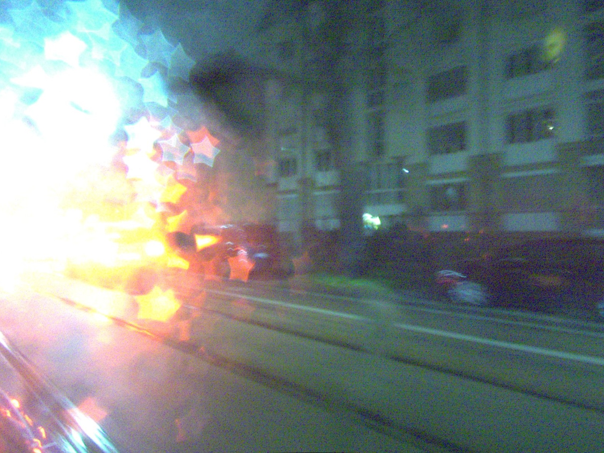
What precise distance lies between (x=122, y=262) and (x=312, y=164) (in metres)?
16.0

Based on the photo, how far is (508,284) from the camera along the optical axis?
23.5 ft

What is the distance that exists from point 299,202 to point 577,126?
53.5ft

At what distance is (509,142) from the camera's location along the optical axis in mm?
17078

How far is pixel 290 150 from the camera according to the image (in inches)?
1064

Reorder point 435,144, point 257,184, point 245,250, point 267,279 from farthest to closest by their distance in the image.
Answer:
point 257,184
point 435,144
point 245,250
point 267,279

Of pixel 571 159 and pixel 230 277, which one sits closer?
pixel 230 277

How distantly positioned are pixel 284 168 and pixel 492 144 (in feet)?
47.7

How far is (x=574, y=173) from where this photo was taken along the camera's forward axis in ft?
49.9

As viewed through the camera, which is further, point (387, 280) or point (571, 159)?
point (571, 159)

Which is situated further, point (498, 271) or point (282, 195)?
point (282, 195)

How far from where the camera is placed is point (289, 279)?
11.5 m

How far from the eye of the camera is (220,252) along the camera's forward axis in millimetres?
13885

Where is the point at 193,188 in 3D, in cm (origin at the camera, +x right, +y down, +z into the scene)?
(-1042, -358, 3656)

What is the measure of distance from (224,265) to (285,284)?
337 centimetres

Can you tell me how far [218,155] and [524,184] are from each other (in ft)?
84.2

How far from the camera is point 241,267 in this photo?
13.3 meters

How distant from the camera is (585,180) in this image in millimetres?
15047

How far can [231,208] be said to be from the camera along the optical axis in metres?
35.5

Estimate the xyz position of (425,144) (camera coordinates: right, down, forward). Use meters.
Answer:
(6.57, -4.23, 19.82)

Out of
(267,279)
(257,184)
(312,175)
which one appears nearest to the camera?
(267,279)

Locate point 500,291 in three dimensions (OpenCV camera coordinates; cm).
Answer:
(394, 125, 733)

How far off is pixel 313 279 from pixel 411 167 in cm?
1194
